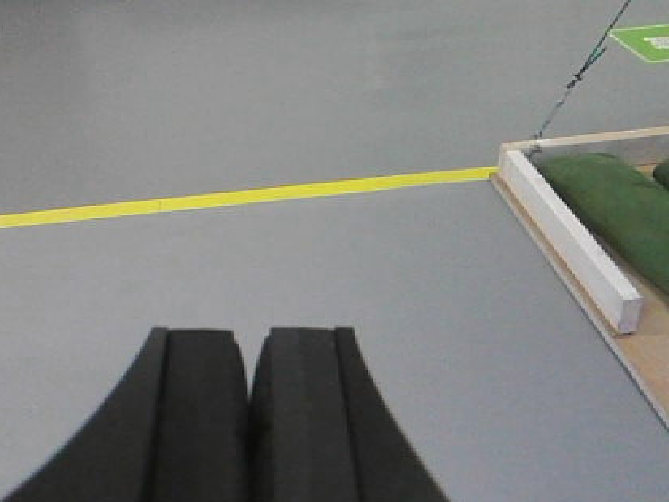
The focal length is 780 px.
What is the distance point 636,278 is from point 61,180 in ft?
4.096

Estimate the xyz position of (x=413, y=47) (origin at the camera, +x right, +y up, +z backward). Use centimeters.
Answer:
(24.5, 63.3, -243.6)

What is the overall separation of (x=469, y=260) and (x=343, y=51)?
3.490 feet

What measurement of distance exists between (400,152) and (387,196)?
20.8cm

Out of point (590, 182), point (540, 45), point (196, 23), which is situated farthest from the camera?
point (196, 23)

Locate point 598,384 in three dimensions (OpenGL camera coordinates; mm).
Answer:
(415, -210, -1332)

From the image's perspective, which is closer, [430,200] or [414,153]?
[430,200]

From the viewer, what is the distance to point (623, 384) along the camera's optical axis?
133.3 centimetres

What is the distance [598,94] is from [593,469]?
50.08 inches

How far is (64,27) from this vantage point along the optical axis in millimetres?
2601

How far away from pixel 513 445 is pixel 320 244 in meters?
0.567

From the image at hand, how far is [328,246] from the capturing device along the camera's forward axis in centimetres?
161.4

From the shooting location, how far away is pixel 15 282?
1.516 metres

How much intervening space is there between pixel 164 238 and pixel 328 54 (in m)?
1.013

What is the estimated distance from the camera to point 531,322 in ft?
4.742

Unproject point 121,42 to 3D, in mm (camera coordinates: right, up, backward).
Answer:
(-695, 683, -2487)

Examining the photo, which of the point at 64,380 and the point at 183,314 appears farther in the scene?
the point at 183,314

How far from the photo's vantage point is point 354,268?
155.8 centimetres

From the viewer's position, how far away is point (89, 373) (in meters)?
1.326

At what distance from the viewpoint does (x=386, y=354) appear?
1373 mm

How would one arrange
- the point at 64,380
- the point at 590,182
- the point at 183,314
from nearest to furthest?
1. the point at 64,380
2. the point at 183,314
3. the point at 590,182

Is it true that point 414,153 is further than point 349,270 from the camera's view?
Yes

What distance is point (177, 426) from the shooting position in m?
0.109
